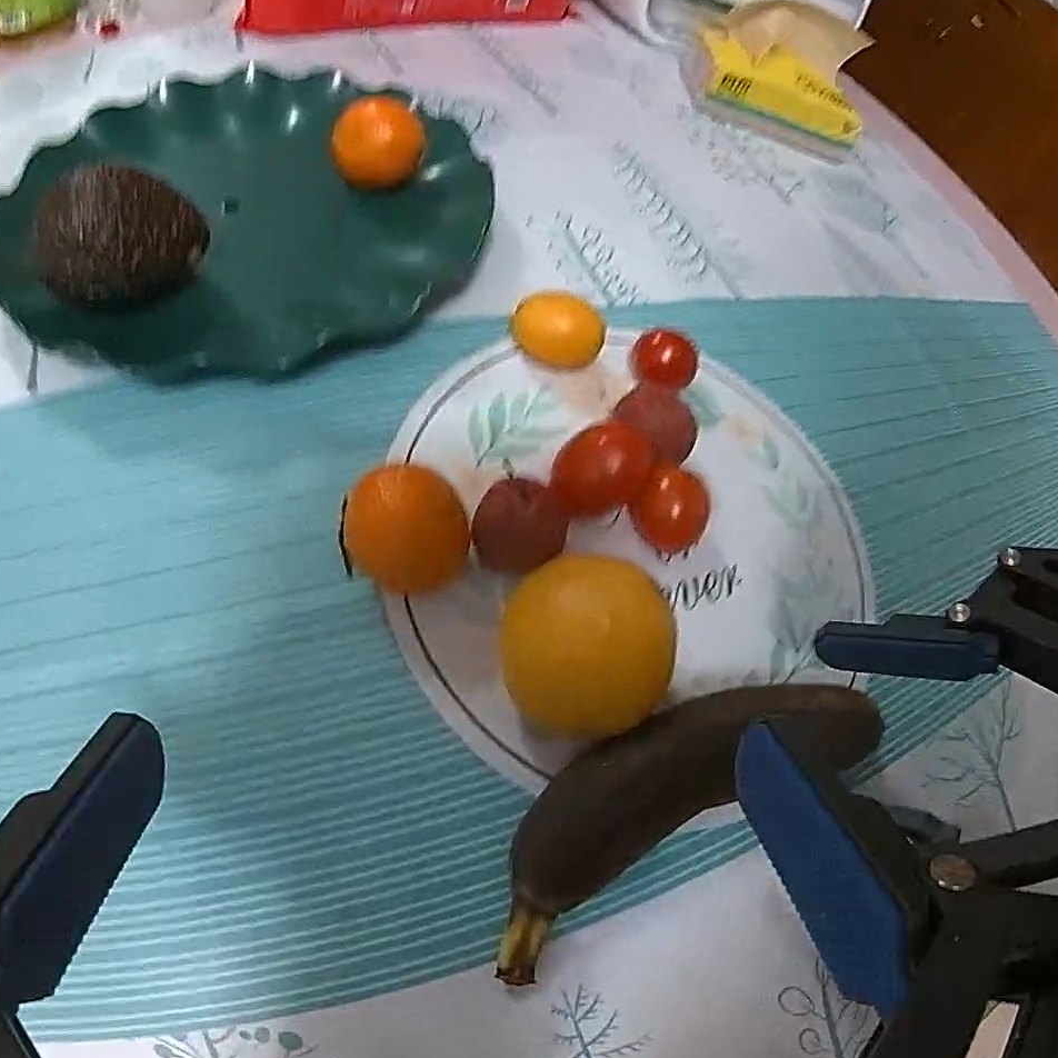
Operator: Which direction, right or left, gets the dark green scalloped plate at pixel x=312, y=263 over to the banana?
Robot: Right
Operator: To end up at the large orange-brown round fruit at pixel x=405, y=529, should the banana be nudged left or right?
Robot: Left
Operator: In camera depth, does carrying the dark green scalloped plate at pixel x=312, y=263 to the banana take it farther from the lens or closer to the lens?
Robot: Closer
